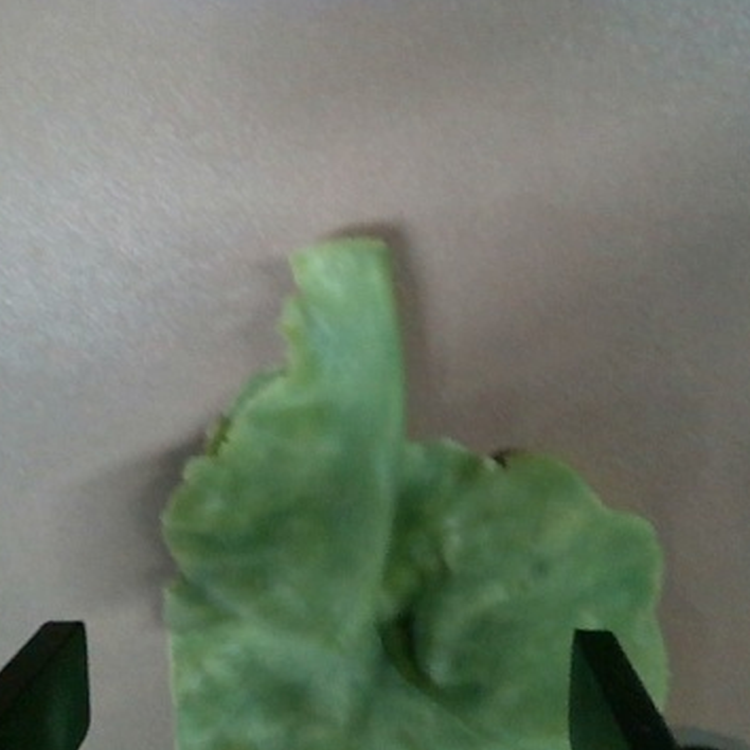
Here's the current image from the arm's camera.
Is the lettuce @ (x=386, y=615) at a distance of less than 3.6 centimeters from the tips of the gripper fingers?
yes

